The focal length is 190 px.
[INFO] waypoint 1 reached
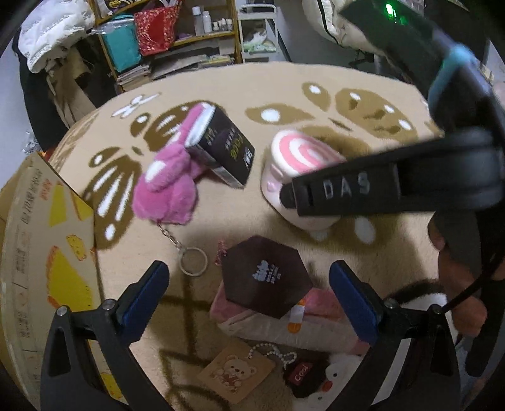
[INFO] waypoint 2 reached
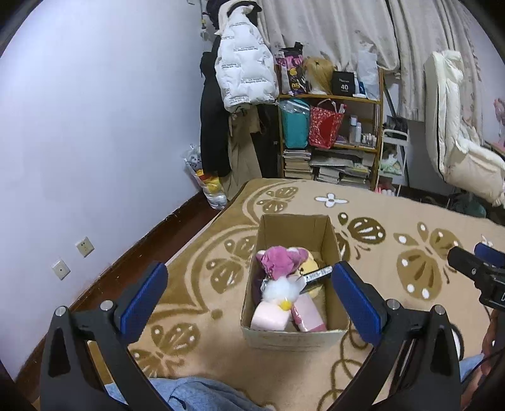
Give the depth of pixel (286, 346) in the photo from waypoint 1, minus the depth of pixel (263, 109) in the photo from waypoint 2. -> -117.7 centimeters
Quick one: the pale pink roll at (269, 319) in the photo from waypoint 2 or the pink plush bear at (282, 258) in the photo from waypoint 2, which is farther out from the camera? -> The pink plush bear
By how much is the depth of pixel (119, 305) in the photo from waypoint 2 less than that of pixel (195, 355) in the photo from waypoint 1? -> 5.2 centimeters
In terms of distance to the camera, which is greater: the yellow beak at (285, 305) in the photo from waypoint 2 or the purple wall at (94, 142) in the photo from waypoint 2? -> The purple wall
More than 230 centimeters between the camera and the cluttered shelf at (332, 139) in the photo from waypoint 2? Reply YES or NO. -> NO
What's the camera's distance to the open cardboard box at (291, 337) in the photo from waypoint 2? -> 20.6 centimeters
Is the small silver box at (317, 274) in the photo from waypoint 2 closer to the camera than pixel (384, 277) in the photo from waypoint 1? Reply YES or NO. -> NO
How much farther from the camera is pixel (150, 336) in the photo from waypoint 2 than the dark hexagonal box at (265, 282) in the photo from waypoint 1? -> 15.8 centimeters
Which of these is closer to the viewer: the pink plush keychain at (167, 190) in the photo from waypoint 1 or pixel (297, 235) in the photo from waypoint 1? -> The pink plush keychain at (167, 190) in the photo from waypoint 1
